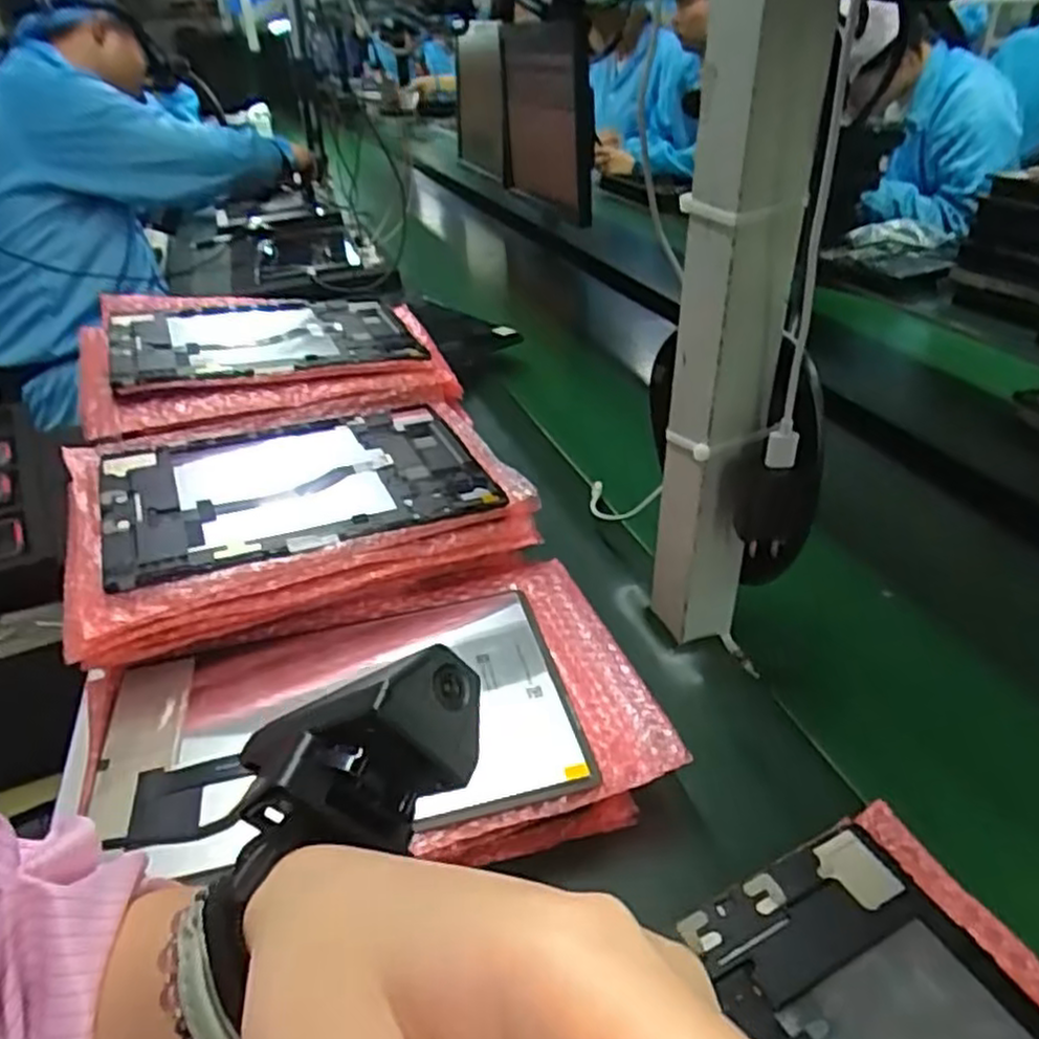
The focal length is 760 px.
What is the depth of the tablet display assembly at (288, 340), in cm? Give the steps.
Endpoints: (108, 356), (411, 332)
Actual span ≈ 26.9 cm
Apparent span = √((411 − 108)² + (356 − 332)²) = 304 px
Distance = focal length × actual span / apparent span = 760 × 26.9 / 304 = 67.2 cm
